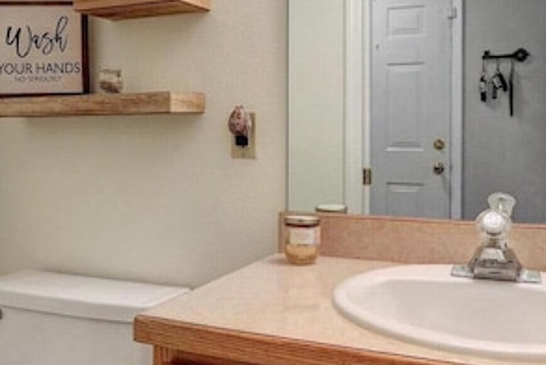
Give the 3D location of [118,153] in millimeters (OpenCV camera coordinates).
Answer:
(-429, -83, 1627)

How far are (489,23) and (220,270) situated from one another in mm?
866

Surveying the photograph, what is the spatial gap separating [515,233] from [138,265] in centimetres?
95

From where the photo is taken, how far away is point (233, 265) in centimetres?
152

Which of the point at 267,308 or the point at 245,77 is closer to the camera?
the point at 267,308

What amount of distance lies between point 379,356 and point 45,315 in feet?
3.24

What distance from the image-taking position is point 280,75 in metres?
1.42

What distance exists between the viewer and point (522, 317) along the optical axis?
1.08 m

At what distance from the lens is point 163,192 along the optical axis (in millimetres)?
1583

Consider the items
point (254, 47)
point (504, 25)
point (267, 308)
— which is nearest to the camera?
point (267, 308)

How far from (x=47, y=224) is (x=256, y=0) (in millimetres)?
904

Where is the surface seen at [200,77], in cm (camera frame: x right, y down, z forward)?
(-19, -27, 150)

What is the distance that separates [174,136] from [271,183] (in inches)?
11.8

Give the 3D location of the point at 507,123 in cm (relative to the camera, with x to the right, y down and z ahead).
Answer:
(48, -12, 123)

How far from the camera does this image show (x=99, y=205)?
1668 mm

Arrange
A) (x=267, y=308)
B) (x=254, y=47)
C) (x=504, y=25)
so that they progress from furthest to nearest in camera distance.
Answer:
1. (x=254, y=47)
2. (x=504, y=25)
3. (x=267, y=308)

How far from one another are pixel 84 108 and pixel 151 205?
31 cm

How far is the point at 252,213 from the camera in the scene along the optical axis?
148cm

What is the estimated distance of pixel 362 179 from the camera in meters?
1.36

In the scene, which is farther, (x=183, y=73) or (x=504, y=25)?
(x=183, y=73)

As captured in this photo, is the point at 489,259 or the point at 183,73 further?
the point at 183,73

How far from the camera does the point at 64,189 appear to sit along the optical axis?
171 centimetres

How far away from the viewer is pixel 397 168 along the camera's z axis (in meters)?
1.33
